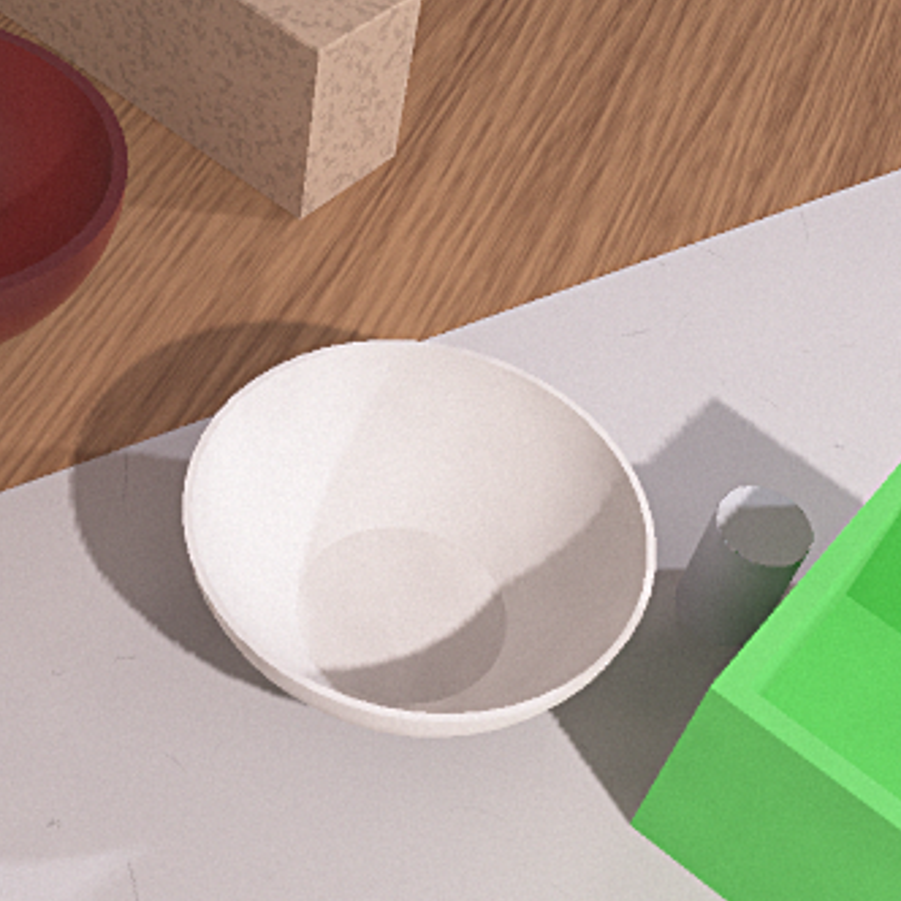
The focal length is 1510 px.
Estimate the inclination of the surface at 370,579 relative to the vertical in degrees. 90°.
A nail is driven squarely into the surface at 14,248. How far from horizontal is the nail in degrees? 45°.
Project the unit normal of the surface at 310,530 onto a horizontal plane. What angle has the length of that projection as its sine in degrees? 44°.
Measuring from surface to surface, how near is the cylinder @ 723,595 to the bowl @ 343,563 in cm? 2.2 centimeters.
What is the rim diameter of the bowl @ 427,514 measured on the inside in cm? 11.1 centimeters.
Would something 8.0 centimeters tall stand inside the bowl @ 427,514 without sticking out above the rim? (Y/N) N.
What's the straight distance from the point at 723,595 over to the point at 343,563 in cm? 10.3 centimeters.
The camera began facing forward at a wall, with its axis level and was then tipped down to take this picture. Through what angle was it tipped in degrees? 49°.
